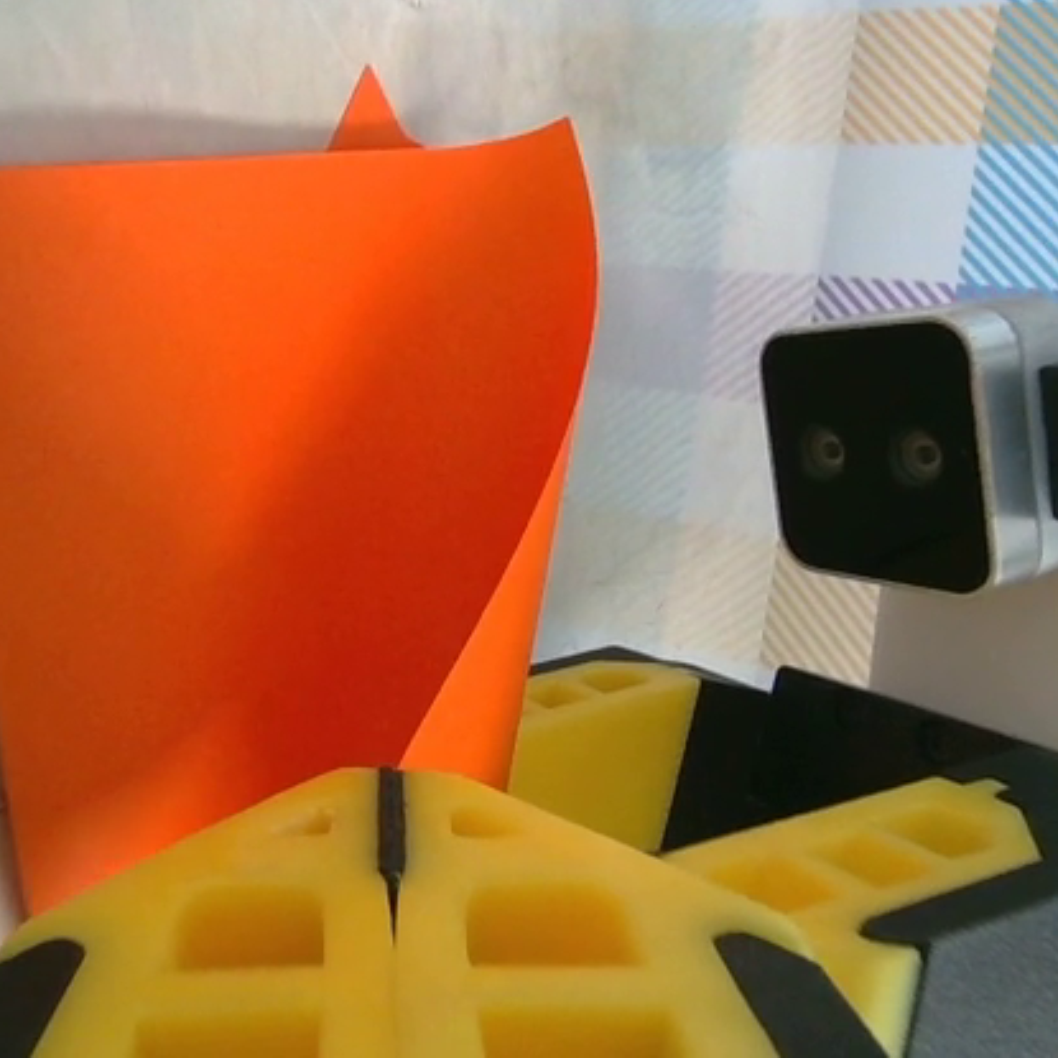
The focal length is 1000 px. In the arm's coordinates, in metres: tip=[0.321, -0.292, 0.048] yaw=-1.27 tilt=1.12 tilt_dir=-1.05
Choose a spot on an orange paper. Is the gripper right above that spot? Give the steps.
Orange paper: at (261, 393)
Spot straight below the gripper: (224, 776)
Gap right in the image ≈ 0.013 m
Gap up in the image ≈ 0.037 m
Image right, in the arm's axes = (cos(yaw), sin(yaw)) = (cos(-1.27), sin(-1.27)) = (0.296, -0.955)
Image up, in the arm's axes = (-sin(yaw), cos(yaw)) = (0.955, 0.296)
Move = gap right × image right + gap up × image up = 0.013 × (0.296, -0.955) + 0.037 × (0.955, 0.296) = (0.039, -0.001) m
Target = tip + move = (0.321, -0.292) + (0.039, -0.001) = (0.360, -0.293) m
Length of the move = √(0.039² + (-0.001)²) = 0.039 m
Lined up (within 0.02 m)? 0.039 ≥ 0.02, so no
